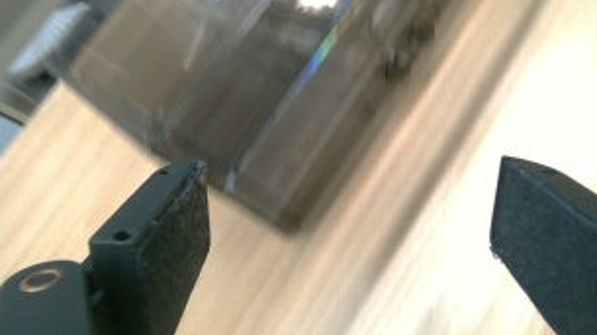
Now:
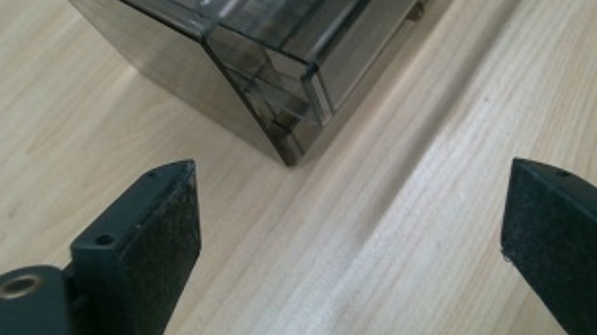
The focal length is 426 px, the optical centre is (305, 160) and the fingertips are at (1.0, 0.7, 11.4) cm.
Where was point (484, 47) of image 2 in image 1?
[481, 98]
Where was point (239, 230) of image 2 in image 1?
[245, 300]
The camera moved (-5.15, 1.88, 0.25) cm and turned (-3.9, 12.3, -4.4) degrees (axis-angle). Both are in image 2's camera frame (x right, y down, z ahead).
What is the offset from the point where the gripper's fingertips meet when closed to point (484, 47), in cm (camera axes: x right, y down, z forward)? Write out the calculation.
In image 1: (481, 98)
Lens distortion: small
Corrected for the turn = (481, 98) rotated by (3.9, -12.3, 4.4) degrees = (388, 82)
Parallax in x = 388 − 484 = -96 px
Pixels from centre = 388 − 305 = 83 px
Depth = (focal length × move right − pixels from centre × move ahead) ÷ parallax = (426 × (-5.15) − 83 × 0.25) ÷ (-96) = (-2193.9 − 20.75) ÷ (-96) = -2214.65 ÷ (-96) = 23.1 cm
Right of the camera = (x − centre x) × depth ÷ focal length = (484 − 305) × 23.1 ÷ 426 = 9.7 cm
Down from the camera = (y − centre y) × depth ÷ focal length = (47 − 160) × 23.1 ÷ 426 = -6.1 cm
Offset = (right, down, depth) − fingertips = (9.7, -6.1, 23.1) − (1.0, 0.7, 11.4) = (8.7, -6.8, 11.7) cm
Is that point where the fingertips would close? no
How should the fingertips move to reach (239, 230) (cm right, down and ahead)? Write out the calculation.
In image 1: (245, 300)
Lens distortion: small
Corrected for the turn = (245, 300) rotated by (3.9, -12.3, 4.4) degrees = (139, 267)
Parallax in x = 139 − 239 = -100 px
Pixels from centre = 139 − 305 = -166 px
Depth = (focal length × move right − pixels from centre × move ahead) ÷ parallax = (426 × (-5.15) − (-166) × 0.25) ÷ (-100) = (-2193.9 − (-41.5)) ÷ (-100) = -2152.4 ÷ (-100) = 21.5 cm
Right of the camera = (x − centre x) × depth ÷ focal length = (239 − 305) × 21.5 ÷ 426 = -3.3 cm
Down from the camera = (y − centre y) × depth ÷ focal length = (230 − 160) × 21.5 ÷ 426 = 3.5 cm
Offset = (right, down, depth) − fingertips = (-3.3, 3.5, 21.5) − (1.0, 0.7, 11.4) = (-4.3, 2.8, 10.1) cm
Is that point where the fingertips would close? no
